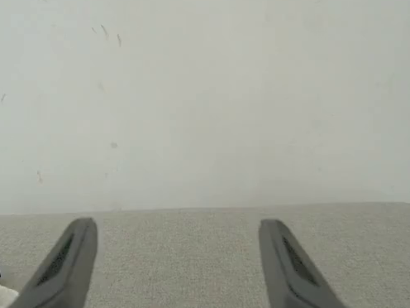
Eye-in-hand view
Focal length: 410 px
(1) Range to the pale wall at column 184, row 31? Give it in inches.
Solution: 21 inches
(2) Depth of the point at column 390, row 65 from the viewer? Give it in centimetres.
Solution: 57 centimetres
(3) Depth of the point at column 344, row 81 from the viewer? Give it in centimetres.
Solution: 58 centimetres
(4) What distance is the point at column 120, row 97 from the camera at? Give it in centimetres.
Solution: 57 centimetres
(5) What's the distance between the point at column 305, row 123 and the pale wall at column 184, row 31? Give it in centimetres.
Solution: 21 centimetres
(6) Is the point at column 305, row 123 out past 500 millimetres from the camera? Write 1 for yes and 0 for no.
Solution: 1
